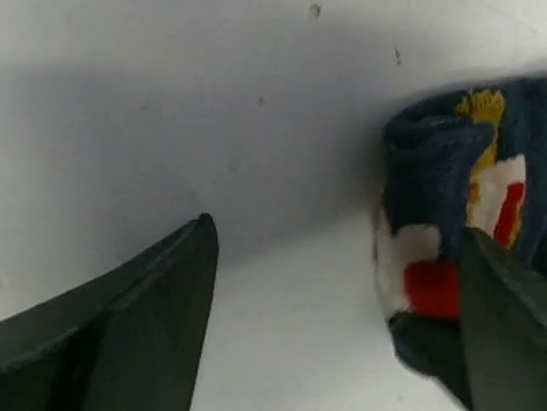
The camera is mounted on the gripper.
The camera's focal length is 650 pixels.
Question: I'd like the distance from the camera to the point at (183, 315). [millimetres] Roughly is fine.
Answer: ~130 millimetres.

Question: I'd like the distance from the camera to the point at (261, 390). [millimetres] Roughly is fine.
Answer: ~196 millimetres.

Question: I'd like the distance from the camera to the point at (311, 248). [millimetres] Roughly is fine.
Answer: ~174 millimetres.

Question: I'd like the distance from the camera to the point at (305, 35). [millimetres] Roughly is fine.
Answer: ~141 millimetres.

